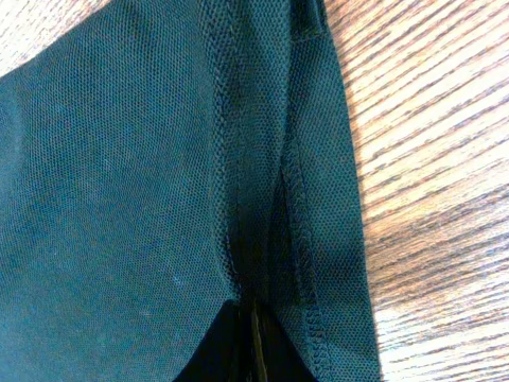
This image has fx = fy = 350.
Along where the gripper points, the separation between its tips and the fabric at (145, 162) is 3 cm.
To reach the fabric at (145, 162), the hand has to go left.
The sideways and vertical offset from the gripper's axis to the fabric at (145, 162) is 3 cm to the left and 3 cm up.
